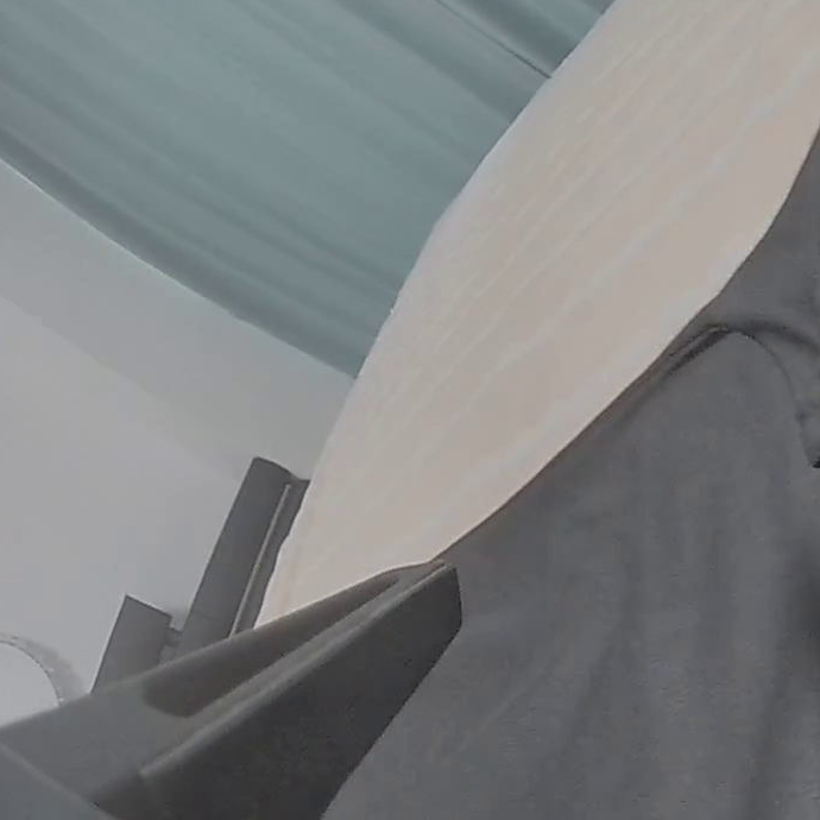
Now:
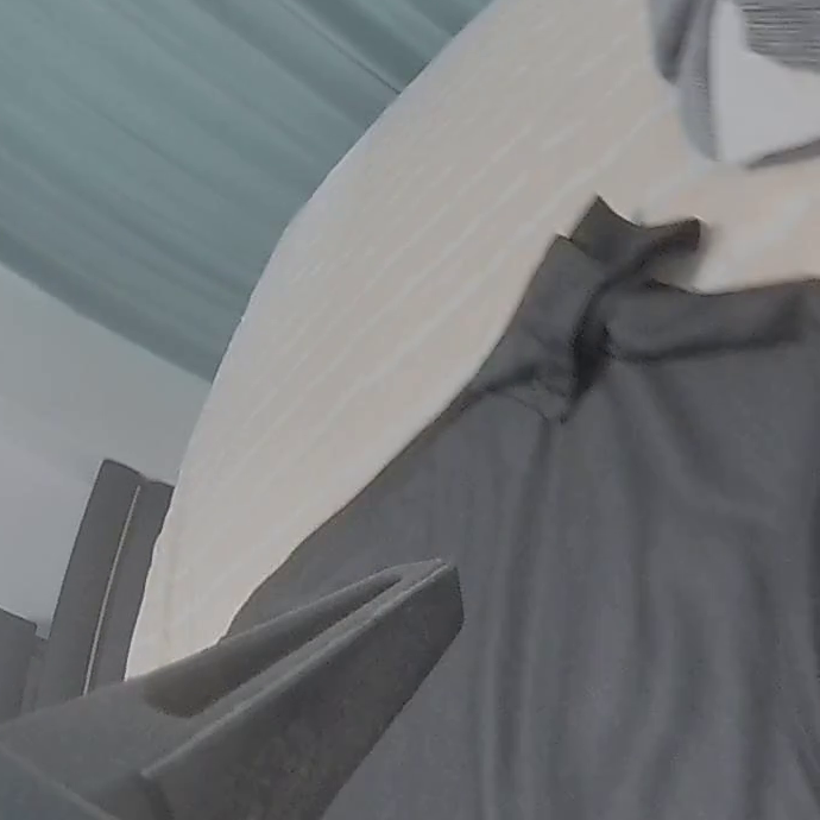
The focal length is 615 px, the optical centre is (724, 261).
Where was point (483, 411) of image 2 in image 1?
[727, 359]
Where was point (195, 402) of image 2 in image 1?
[341, 395]
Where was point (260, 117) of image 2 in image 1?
[415, 115]
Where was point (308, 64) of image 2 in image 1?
[462, 59]
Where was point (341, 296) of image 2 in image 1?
[494, 263]
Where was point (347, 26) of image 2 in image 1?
[501, 17]
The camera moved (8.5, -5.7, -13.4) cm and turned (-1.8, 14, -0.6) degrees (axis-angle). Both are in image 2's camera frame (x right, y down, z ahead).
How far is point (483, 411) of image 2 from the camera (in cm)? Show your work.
Match in image 1: (727, 359)
Lens distortion: too large to triangulate
Estimated depth ≈ 30.7 cm
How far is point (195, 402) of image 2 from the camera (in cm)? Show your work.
Match in image 1: (341, 395)
Lens distortion: too large to triangulate
Estimated depth ≈ 192.6 cm
